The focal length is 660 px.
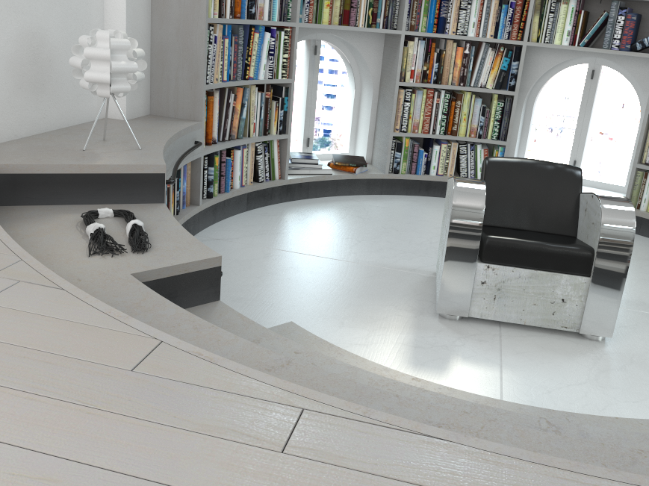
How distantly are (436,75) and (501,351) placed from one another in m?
2.76

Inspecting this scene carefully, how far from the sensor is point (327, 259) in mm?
3858

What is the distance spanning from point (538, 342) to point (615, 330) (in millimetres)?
484

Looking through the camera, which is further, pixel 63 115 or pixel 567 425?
pixel 63 115

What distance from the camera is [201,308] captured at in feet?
7.66

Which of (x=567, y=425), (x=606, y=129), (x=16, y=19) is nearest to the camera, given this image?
(x=567, y=425)

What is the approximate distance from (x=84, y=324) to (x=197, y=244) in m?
1.02

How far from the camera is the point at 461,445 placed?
3.78 ft

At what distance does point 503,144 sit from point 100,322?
4317 mm

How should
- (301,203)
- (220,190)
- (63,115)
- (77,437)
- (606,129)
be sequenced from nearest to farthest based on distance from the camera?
1. (77,437)
2. (63,115)
3. (220,190)
4. (301,203)
5. (606,129)

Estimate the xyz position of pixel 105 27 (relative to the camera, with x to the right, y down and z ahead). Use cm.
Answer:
(-119, -117, 355)

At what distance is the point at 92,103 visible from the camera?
356 cm

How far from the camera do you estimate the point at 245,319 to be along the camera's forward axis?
228cm

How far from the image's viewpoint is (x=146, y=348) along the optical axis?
136 centimetres

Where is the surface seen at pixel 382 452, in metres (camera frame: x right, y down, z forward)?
(0.10, 0.35, 1.12)

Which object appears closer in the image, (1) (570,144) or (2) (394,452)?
(2) (394,452)

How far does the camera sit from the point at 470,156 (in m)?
5.30

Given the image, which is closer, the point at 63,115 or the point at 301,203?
the point at 63,115

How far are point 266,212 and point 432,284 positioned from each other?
1461 millimetres

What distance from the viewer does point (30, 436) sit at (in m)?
1.07

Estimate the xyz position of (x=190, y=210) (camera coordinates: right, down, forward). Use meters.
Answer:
(-0.80, -0.20, 3.95)

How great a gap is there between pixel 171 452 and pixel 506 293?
2.34 meters

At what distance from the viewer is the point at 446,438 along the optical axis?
1.17 metres
